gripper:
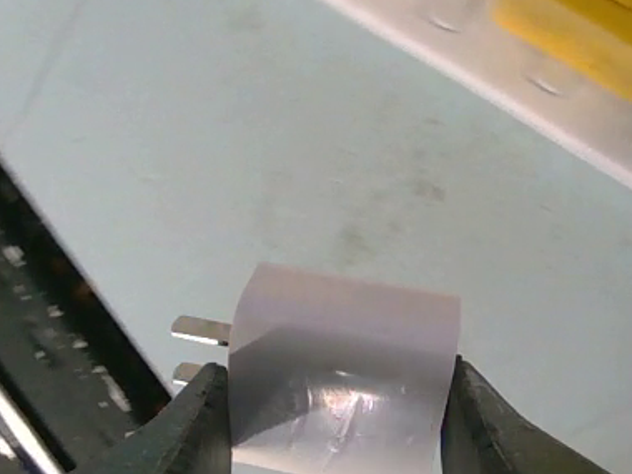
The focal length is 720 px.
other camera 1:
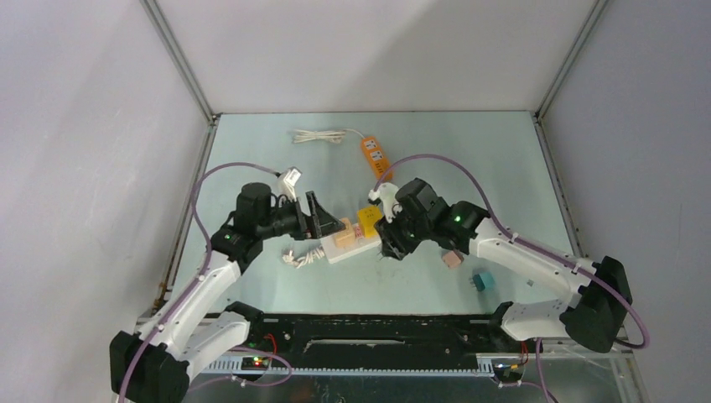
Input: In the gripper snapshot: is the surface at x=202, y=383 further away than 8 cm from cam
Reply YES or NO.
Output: YES
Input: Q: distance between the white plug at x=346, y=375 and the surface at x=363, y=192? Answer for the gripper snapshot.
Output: approx. 16.5 cm
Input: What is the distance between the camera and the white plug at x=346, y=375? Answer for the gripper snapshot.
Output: approx. 13.0 cm
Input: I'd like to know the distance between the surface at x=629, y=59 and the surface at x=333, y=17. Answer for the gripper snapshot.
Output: approx. 12.5 cm
